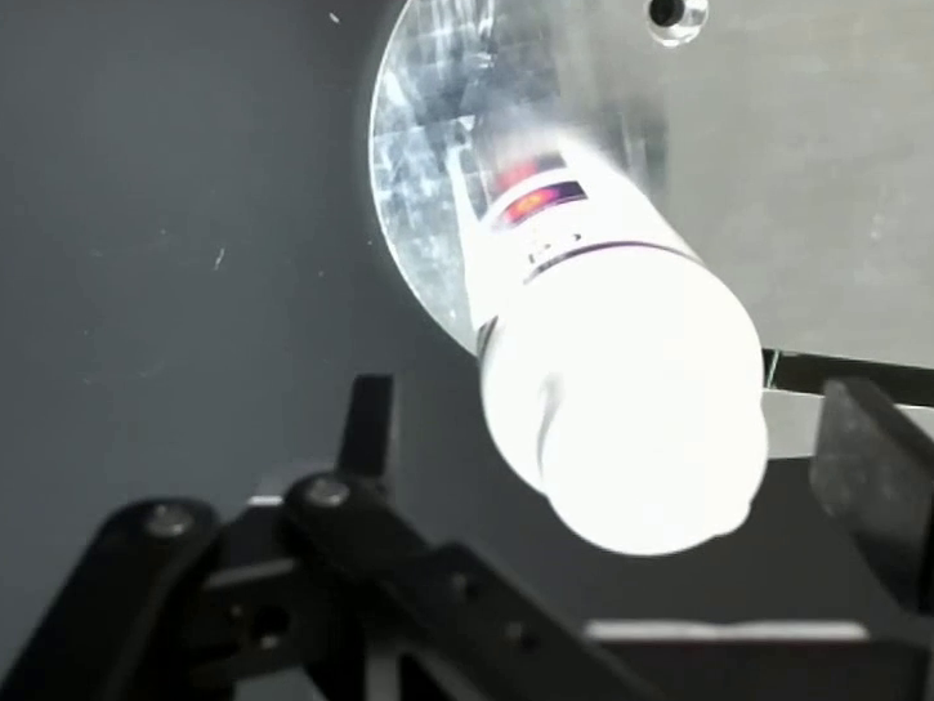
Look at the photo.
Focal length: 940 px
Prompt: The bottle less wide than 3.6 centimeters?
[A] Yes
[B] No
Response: [B]

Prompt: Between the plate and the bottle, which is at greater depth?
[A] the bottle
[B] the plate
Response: [B]

